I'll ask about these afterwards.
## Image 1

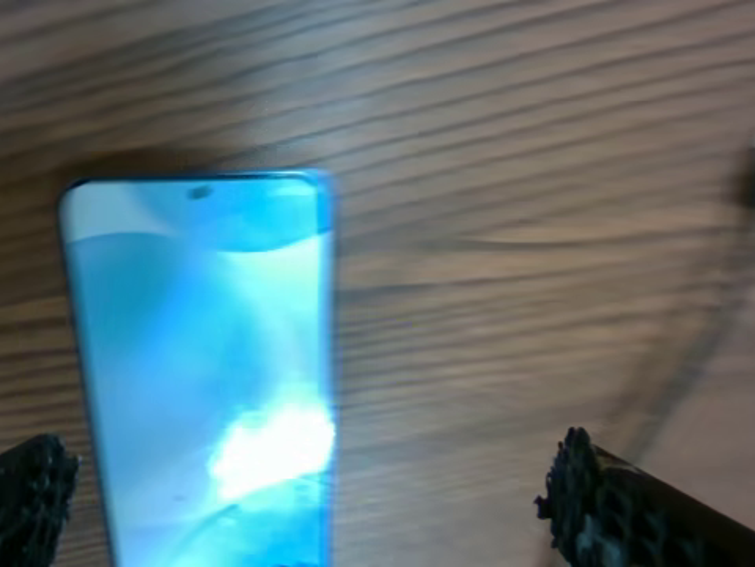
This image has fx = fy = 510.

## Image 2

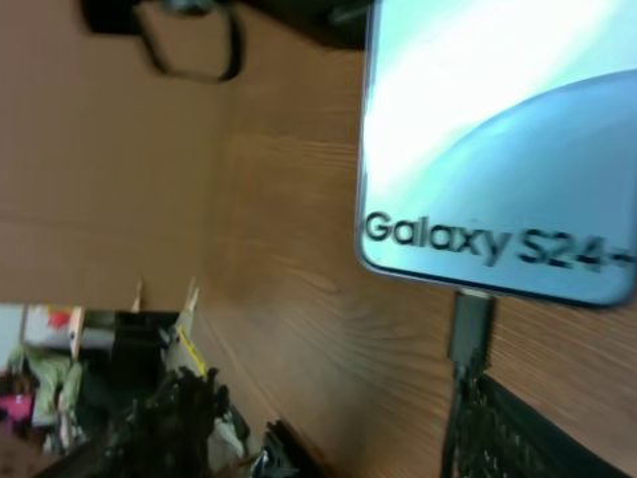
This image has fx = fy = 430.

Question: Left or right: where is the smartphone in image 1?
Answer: left

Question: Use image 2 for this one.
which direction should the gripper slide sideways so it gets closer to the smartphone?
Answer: right

